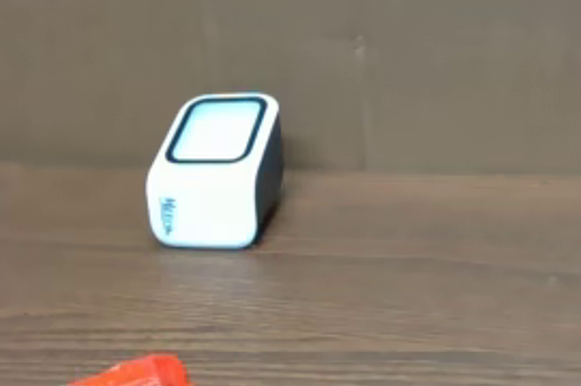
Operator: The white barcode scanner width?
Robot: about 10.6cm
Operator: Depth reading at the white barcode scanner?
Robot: about 52.7cm
